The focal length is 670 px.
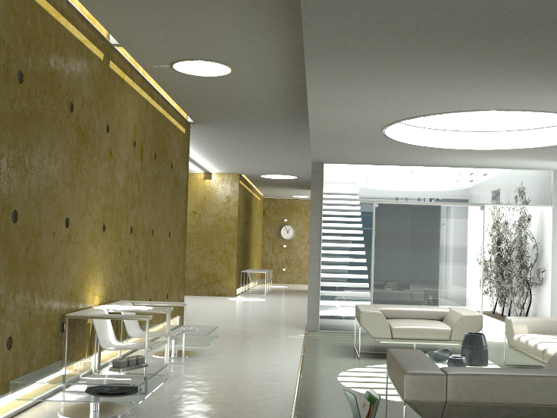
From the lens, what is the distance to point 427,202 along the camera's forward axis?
35.0 ft

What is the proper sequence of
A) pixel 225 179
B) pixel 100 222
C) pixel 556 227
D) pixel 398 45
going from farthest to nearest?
pixel 225 179, pixel 556 227, pixel 100 222, pixel 398 45

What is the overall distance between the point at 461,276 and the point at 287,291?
10755 mm

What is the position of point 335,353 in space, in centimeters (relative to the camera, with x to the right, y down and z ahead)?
(71, 180, 829)

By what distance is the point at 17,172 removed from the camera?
194 inches

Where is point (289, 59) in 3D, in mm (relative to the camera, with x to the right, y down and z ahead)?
(117, -1589, 7233)

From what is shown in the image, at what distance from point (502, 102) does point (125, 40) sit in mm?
3711

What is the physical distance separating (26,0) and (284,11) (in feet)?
6.65

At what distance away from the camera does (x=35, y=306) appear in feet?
17.3

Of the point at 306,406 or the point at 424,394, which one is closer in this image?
the point at 424,394

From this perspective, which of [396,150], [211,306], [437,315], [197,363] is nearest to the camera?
[197,363]

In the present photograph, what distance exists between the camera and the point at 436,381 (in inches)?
151

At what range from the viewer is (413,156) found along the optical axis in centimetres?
980

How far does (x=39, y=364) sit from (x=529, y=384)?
370 cm

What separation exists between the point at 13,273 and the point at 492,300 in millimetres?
11583

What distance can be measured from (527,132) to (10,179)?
21.0 ft

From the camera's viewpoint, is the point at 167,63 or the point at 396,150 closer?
the point at 167,63

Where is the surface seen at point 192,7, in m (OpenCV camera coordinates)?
(-0.73, -1.70, 5.81)

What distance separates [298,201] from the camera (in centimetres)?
2597

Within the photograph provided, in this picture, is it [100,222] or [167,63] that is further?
[167,63]

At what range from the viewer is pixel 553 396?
3.79 metres

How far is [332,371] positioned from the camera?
7.06m

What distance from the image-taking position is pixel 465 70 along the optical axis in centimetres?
517
